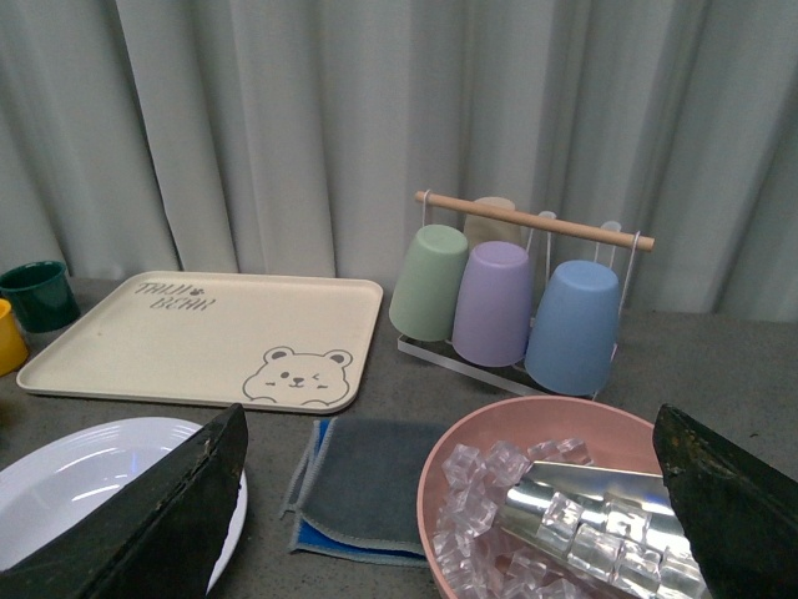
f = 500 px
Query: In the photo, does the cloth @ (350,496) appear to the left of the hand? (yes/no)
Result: Yes
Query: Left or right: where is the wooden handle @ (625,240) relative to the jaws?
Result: Right
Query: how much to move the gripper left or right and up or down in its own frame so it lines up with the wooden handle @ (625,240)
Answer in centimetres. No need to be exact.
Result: 20 centimetres to the right / 11 centimetres down
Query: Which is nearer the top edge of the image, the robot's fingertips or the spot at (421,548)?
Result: The robot's fingertips
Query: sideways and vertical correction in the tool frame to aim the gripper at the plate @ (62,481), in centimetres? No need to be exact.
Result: 29 centimetres to the left / 26 centimetres down
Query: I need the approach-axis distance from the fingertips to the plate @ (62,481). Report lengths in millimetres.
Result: ~204 millimetres
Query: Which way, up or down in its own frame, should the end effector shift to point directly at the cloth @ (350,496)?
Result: Down
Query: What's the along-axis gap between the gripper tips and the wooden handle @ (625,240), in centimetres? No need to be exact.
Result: ~35 centimetres
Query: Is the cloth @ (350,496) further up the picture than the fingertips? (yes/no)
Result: No
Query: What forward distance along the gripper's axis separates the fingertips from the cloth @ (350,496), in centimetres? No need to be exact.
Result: ~20 centimetres
